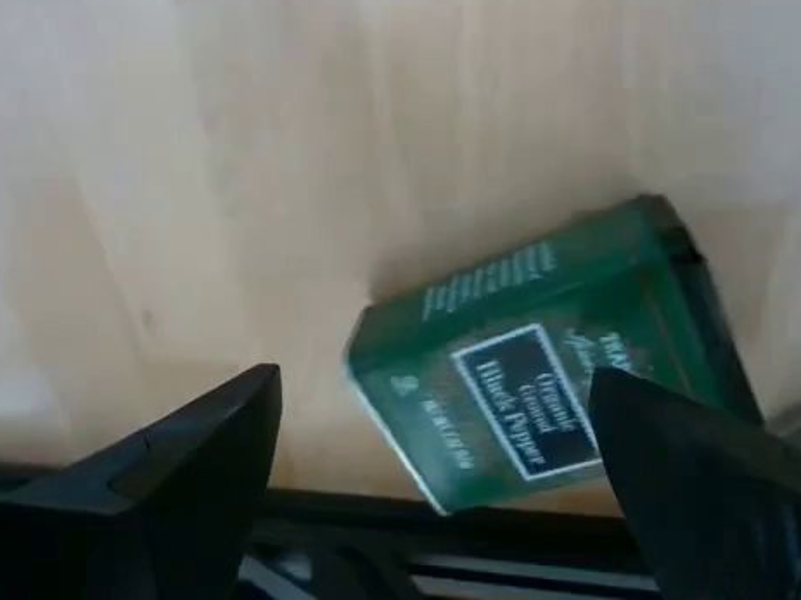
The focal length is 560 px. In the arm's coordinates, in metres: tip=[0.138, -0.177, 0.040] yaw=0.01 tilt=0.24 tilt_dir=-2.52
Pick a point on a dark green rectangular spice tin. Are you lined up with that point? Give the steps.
Dark green rectangular spice tin: at (545, 367)
Where the gripper would land: (430, 336)
Offset right in the image ~ 0.026 m
Offset up in the image ~ -0.002 m
Image right, in the arm's axes = (cos(yaw), sin(yaw)) = (cos(0.01), sin(0.01)) = (1.000, 0.010)
Image up, in the arm's axes = (-sin(yaw), cos(yaw)) = (-0.010, 1.000)
Move = offset right * image right + offset up * image up = 0.026 * (1.000, 0.010) + (-0.002) * (-0.010, 1.000) = (0.026, -0.002) m
Target = tip + move = (0.138, -0.177) + (0.026, -0.002) = (0.164, -0.179) m
Length of the move = sqrt(0.026**2 + (-0.002)**2) = 0.026 m
Lined up (within 0.02 m)? 0.026 >= 0.02, so no
